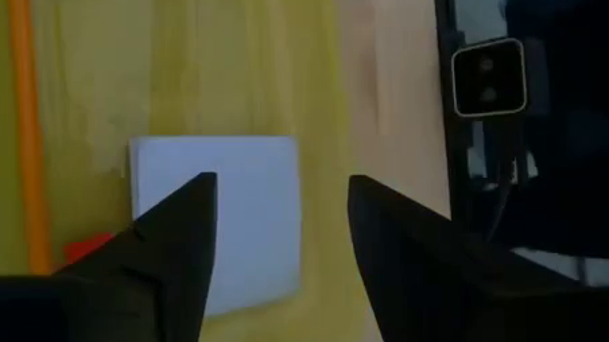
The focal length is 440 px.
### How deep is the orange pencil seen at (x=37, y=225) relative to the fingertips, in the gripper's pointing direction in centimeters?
4.5 cm

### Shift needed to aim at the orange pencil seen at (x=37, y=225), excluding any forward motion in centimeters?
9.1 cm to the left; 3.8 cm down

